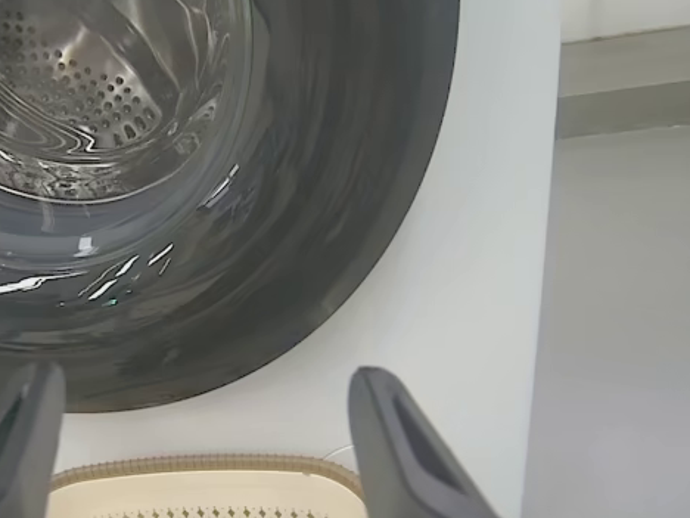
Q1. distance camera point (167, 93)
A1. 44.9 centimeters

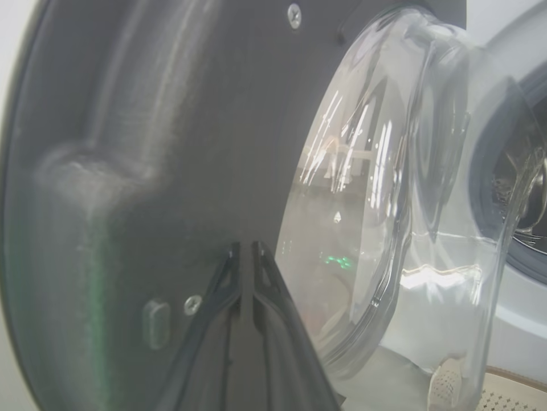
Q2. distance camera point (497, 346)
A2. 47.7 centimeters

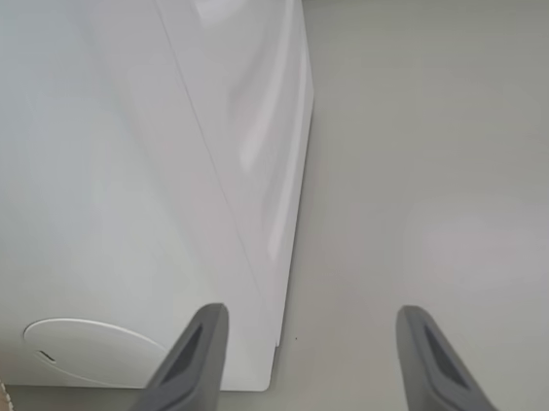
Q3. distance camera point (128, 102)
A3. 19.2 centimeters

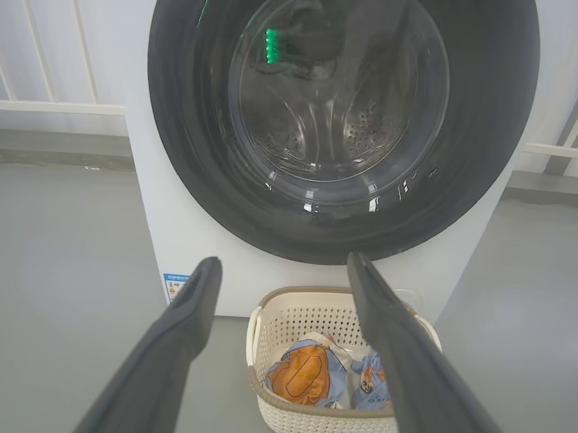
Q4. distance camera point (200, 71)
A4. 39.0 centimeters

